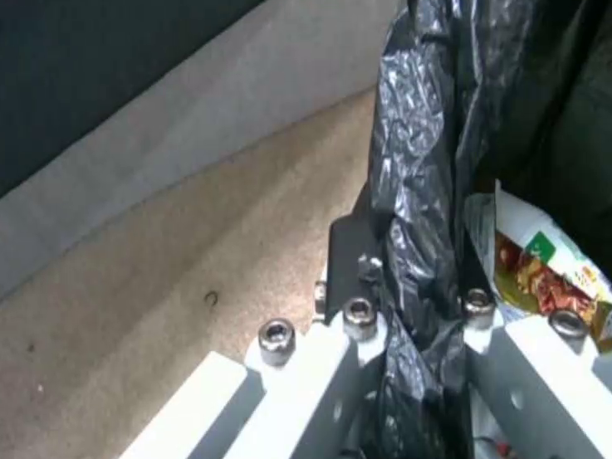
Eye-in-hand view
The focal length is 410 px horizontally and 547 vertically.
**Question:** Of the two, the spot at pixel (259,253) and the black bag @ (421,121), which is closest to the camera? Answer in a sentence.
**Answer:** Of the spot at pixel (259,253) and the black bag @ (421,121), the lower depth value goes to the black bag @ (421,121).

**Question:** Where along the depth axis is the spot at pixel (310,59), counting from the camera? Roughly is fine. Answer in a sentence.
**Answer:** The depth of the spot at pixel (310,59) is 435 mm.

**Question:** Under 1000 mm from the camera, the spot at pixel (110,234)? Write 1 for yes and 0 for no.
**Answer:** 1

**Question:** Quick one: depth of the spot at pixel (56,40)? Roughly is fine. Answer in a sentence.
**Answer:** The distance from the camera to the spot at pixel (56,40) comes out to 257 mm.

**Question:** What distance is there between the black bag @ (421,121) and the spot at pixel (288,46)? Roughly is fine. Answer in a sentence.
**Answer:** As the crow flies, the black bag @ (421,121) to the spot at pixel (288,46) is 334 mm.

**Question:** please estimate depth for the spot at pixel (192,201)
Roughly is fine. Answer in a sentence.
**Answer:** Measured from the camera, the spot at pixel (192,201) is 521 mm away.

